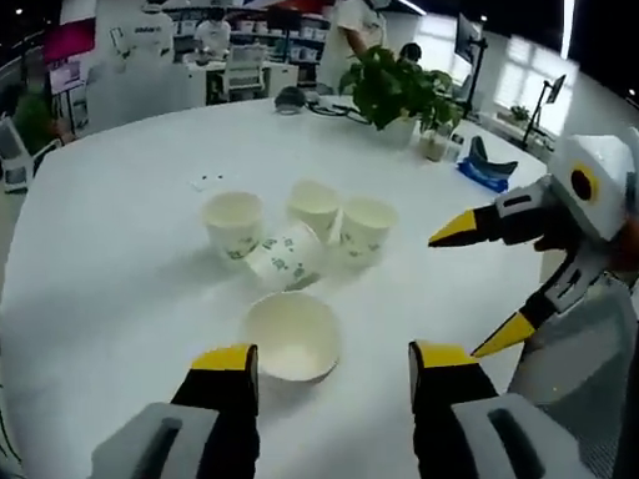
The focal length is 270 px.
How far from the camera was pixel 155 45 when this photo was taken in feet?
4.476

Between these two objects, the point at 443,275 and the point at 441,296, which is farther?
the point at 443,275

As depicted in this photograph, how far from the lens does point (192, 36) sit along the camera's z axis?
3335 mm

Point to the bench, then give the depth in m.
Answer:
[112, 261], 0.302 m

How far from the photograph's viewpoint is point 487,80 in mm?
3759

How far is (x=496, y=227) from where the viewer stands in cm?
19.1

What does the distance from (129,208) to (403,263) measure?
0.488 meters

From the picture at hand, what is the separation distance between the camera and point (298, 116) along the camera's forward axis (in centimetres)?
89.2

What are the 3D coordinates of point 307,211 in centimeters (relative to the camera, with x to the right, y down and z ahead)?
(-1.4, -3.4, 31.6)

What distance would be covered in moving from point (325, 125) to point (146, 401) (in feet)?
2.935

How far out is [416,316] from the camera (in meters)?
0.318

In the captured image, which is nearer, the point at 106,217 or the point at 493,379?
the point at 493,379

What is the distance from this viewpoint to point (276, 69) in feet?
9.093

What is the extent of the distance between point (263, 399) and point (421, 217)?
425 millimetres

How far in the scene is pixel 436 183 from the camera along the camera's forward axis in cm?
63.2

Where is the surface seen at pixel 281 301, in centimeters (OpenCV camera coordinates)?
(-3.0, 4.9, 20.2)

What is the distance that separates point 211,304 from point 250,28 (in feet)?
19.250
